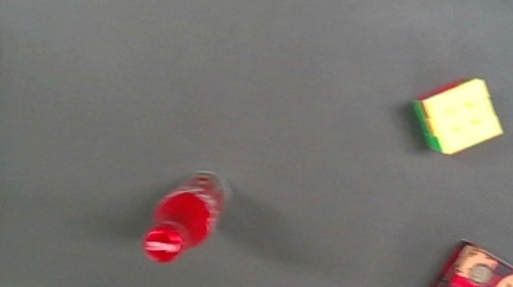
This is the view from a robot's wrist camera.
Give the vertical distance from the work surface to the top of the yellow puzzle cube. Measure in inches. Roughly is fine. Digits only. 2
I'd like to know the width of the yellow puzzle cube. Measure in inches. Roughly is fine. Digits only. 3
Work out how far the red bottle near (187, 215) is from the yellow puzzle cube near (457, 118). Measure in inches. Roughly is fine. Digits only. 11
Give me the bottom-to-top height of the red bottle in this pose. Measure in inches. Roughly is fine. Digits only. 7
